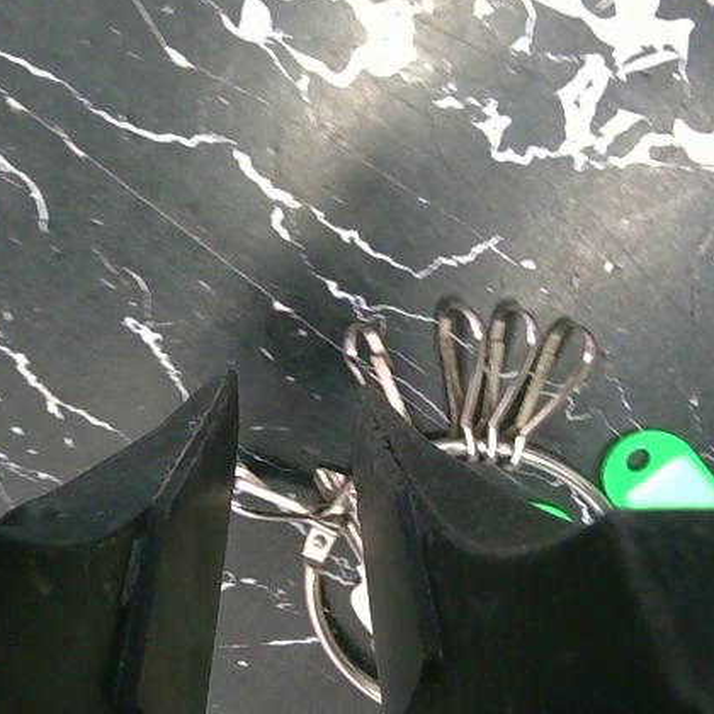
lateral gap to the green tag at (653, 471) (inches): 3 right
